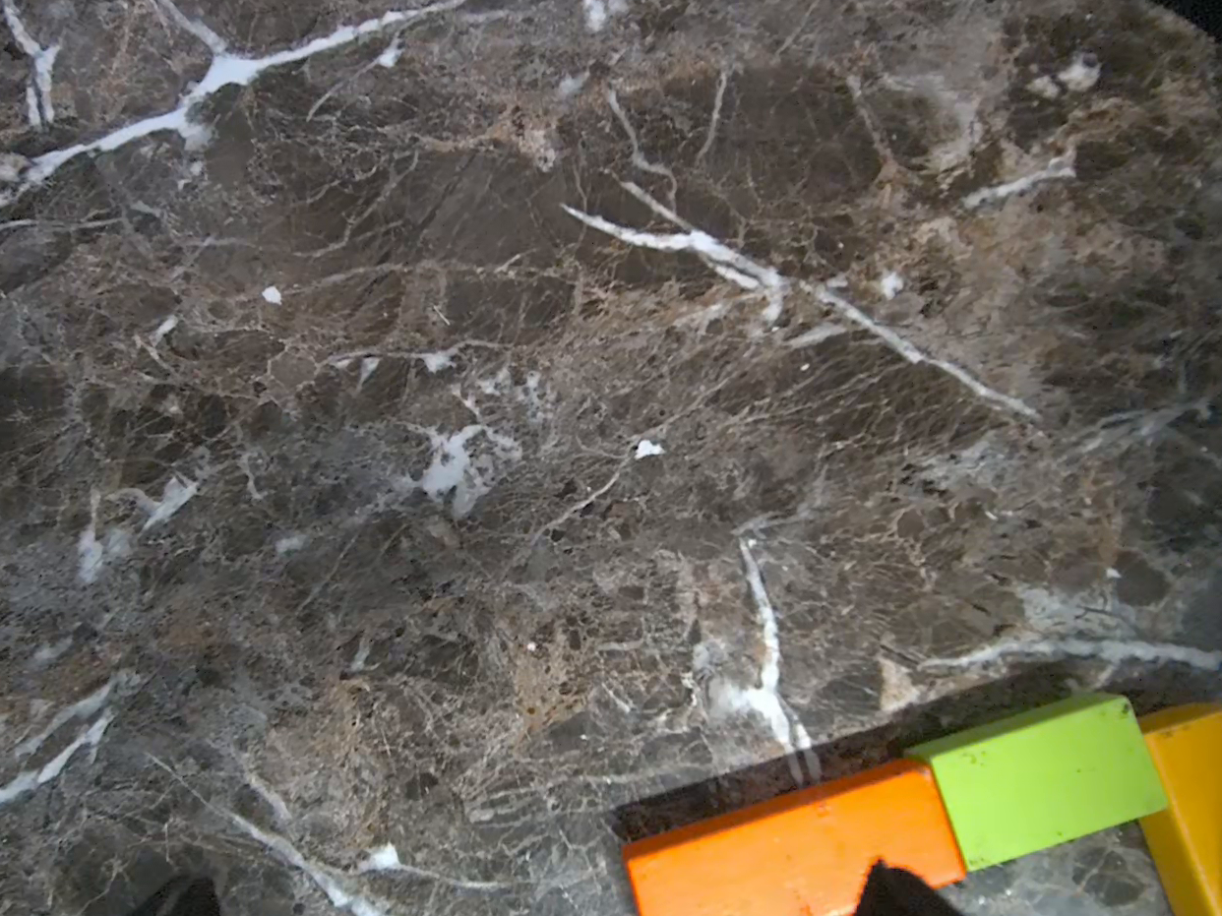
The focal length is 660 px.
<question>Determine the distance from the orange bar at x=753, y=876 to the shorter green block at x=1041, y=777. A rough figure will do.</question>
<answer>Approx. 8 centimeters.</answer>
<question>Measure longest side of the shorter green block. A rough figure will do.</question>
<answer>Approx. 6 centimeters.</answer>
